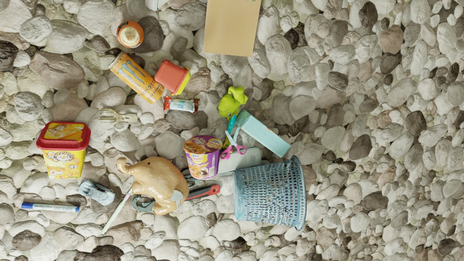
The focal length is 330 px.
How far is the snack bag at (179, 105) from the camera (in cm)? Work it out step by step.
Edges: (163, 103), (198, 106)
Physical size ≈ 9.8 cm
Size in the image = √((198 − 163)² + (106 − 103)²) = 35 px
Depth = focal length × physical size ÷ size in the image = 330 × 9.8 ÷ 35 = 92.4 cm
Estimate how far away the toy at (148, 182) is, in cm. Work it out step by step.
Edges: (119, 157), (175, 209)
Physical size ≈ 22.0 cm
Size in the image = √((175 − 119)² + (209 − 157)²) = 76 px
Depth = focal length × physical size ÷ size in the image = 330 × 22.0 ÷ 76 = 95.5 cm
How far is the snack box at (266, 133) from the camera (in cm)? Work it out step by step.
Edges: (237, 115), (286, 152)
Physical size ≈ 18.5 cm
Size in the image = √((286 − 237)² + (152 − 115)²) = 61 px
Depth = focal length × physical size ÷ size in the image = 330 × 18.5 ÷ 61 = 100.1 cm
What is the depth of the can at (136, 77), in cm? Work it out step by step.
Edges: (114, 58), (160, 97)
Physical size ≈ 15.6 cm
Size in the image = √((160 − 114)² + (97 − 58)²) = 60 px
Depth = focal length × physical size ÷ size in the image = 330 × 15.6 ÷ 60 = 85.8 cm
